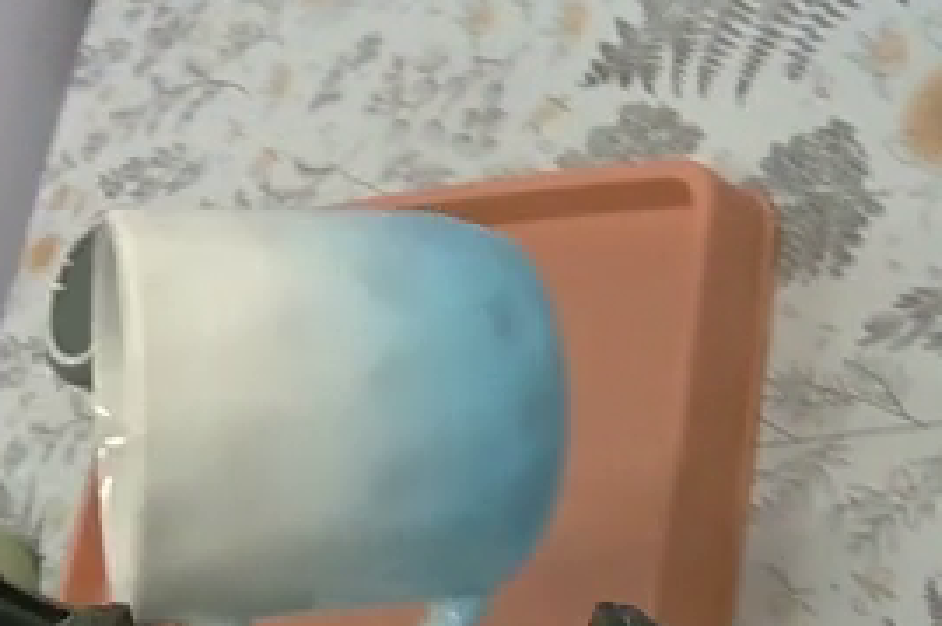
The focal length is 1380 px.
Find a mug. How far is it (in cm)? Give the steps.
Pixel: (334, 386)
Edge pixels: (96, 479), (558, 479)
Size in the image = 558 − 96 = 462 px
Real size ≈ 9.3 cm
Distance = focal length × real size / size in the image = 1380 × 9.3 / 462 = 27.8 cm
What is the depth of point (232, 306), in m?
0.258
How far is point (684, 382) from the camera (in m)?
0.461
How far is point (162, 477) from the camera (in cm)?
25.1
